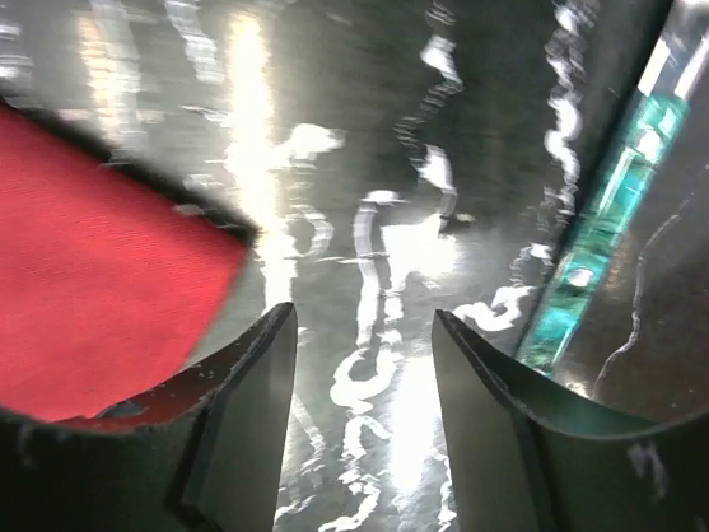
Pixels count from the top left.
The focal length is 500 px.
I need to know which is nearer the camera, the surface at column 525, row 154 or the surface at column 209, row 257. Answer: the surface at column 525, row 154
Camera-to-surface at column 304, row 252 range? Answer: 18.2 cm
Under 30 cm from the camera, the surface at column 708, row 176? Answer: yes
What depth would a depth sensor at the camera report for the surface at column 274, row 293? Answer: 19.4 cm
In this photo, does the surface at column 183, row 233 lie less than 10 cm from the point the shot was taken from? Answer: no
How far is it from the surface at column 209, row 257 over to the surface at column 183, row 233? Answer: 1.3 cm
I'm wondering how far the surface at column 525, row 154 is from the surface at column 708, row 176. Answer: 5.4 cm
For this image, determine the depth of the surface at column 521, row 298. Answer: 17.7 cm
